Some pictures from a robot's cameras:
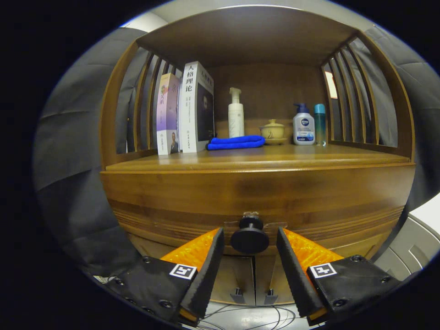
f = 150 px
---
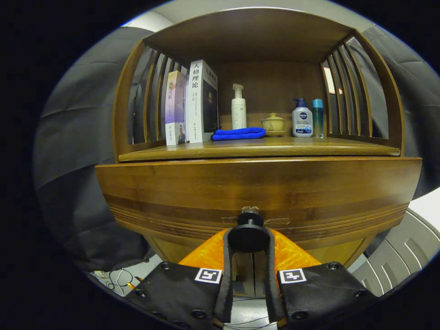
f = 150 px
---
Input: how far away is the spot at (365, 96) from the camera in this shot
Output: Somewhere near 6.9 in.
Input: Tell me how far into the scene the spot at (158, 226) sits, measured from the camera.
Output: Close to 8.4 in.
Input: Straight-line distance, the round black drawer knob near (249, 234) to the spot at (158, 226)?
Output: Somewhere around 6.5 in.
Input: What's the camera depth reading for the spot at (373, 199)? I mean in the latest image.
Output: 4.7 in or so.
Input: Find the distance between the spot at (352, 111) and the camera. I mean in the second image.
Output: Around 10.1 in.
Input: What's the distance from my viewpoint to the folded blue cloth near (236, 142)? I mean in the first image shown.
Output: Approximately 13.6 in.
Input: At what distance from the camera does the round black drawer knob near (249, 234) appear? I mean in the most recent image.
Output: About 4.7 in from the camera.
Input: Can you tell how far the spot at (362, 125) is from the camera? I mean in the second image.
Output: Approximately 8.6 in.
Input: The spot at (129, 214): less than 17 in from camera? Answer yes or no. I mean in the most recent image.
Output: Yes
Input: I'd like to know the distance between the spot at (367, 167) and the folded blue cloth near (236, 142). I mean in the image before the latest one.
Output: About 10.8 in apart.
